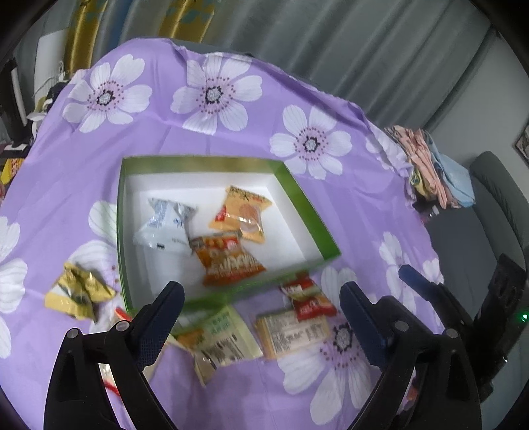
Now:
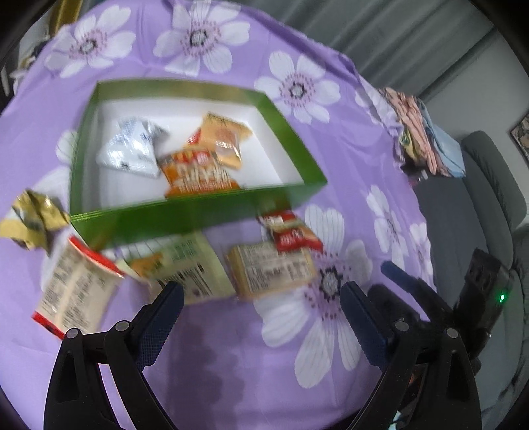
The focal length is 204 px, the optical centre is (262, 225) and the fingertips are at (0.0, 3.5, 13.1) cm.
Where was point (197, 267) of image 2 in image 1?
[232, 337]
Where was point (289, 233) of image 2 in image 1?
[307, 303]
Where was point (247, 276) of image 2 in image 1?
[272, 341]
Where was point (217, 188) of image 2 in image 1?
[246, 273]
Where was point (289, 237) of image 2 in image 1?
[307, 307]
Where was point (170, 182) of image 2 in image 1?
[205, 268]
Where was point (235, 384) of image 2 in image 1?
[260, 423]
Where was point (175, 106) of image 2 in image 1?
[199, 179]
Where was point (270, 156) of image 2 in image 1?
[289, 224]
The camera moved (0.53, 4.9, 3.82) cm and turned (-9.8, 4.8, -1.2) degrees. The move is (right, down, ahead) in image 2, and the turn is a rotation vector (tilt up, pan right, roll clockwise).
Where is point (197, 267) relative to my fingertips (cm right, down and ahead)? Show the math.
Same point in image 1: (232, 337)
Lens distortion: too large to triangulate
Estimated depth ≈ 17.5 cm
Right of the camera ≈ -5.9 cm
Down from the camera ≈ 3.8 cm
Offset = (right, down, depth) − fingertips = (-5.9, 3.8, 17.5) − (0.0, 3.5, 13.1) = (-5.9, 0.3, 4.4) cm
Between the fingers? no
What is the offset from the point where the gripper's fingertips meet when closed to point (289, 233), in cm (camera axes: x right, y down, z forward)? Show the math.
Same point in image 1: (307, 303)
Lens distortion: too large to triangulate
Estimated depth ≈ 22.0 cm
Right of the camera = (x − centre x) × depth / focal length = (289 − 262) × 22.0 / 204 = 2.9 cm
Down from the camera = (y − centre y) × depth / focal length = (233 − 225) × 22.0 / 204 = 0.9 cm
Offset = (right, down, depth) − fingertips = (2.9, 0.9, 22.0) − (0.0, 3.5, 13.1) = (2.9, -2.6, 8.9) cm
Between the fingers? no
